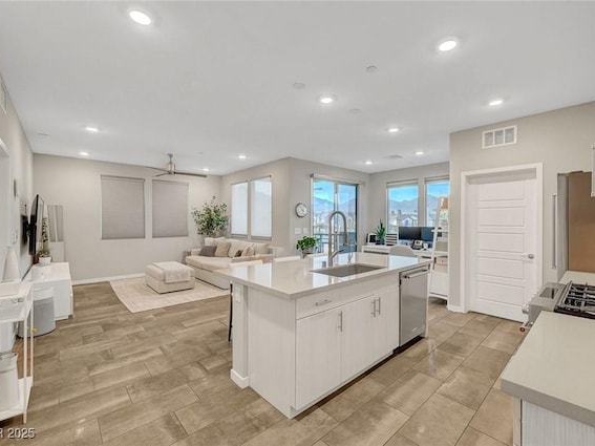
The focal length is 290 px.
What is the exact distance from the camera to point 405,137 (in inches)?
182

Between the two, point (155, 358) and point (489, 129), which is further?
point (489, 129)

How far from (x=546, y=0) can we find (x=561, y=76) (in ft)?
4.19

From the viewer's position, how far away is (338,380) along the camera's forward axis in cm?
224

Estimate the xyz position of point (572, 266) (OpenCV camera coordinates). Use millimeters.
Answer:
(2228, 349, 2211)

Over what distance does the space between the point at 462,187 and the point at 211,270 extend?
488 centimetres

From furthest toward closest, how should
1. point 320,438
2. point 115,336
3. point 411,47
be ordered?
point 115,336
point 411,47
point 320,438

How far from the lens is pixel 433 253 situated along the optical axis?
487 centimetres

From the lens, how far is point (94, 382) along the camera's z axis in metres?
2.56

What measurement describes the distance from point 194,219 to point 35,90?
17.2 ft

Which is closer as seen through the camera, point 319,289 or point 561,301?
point 561,301

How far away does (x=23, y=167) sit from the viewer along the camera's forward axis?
15.3 feet

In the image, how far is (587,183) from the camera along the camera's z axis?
6.93ft

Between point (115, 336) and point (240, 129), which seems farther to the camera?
point (240, 129)

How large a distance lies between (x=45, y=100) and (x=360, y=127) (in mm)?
3872

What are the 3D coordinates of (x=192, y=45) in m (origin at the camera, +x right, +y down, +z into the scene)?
(-0.82, -1.39, 2.31)

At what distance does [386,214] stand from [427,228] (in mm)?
1508

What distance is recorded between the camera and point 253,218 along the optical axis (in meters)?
7.43

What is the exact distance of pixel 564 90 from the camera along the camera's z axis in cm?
284

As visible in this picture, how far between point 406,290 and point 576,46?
2.46 metres

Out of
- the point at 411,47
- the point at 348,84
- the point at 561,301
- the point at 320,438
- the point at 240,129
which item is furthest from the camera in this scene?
the point at 240,129

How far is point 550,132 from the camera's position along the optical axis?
3371mm

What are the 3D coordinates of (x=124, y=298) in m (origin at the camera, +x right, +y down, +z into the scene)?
(-3.04, 1.34, 5.23)
